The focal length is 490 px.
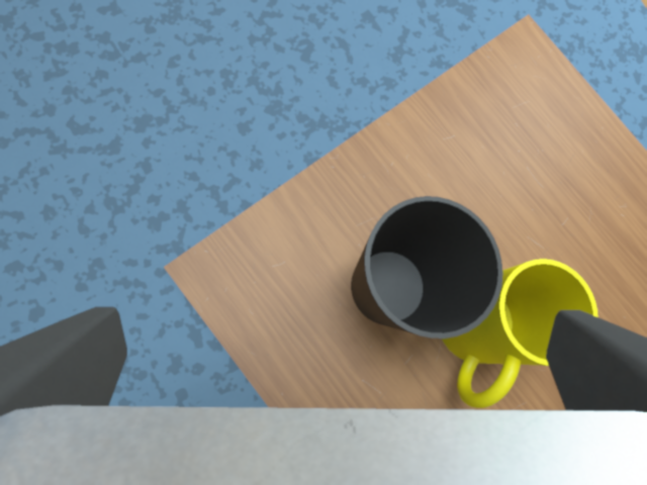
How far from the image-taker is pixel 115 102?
402 mm

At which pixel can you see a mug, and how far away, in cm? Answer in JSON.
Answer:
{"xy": [524, 320], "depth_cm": 39.0}

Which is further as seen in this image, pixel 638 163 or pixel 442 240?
pixel 638 163

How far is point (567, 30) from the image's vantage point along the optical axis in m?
0.491

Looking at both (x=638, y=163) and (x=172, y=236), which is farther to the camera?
(x=638, y=163)

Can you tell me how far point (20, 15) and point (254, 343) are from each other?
330 millimetres

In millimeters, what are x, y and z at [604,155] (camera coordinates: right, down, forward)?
(265, -83, 464)

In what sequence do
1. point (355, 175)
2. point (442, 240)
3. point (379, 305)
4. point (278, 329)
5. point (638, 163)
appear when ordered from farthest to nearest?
point (638, 163)
point (355, 175)
point (278, 329)
point (442, 240)
point (379, 305)

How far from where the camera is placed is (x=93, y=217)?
14.91 inches

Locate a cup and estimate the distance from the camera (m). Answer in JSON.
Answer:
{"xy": [429, 269], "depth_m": 0.389}

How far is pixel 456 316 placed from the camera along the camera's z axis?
1.069 ft

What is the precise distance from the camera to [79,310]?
36.2 cm

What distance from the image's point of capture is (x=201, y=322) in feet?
1.227

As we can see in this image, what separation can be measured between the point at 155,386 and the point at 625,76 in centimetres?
52.0

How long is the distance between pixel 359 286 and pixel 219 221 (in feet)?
0.426

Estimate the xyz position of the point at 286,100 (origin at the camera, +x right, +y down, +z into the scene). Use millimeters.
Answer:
(-32, -123, 426)

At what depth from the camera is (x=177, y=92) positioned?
412 mm

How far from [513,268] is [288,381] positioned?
7.17 inches

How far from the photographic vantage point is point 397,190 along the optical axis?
1.386 ft
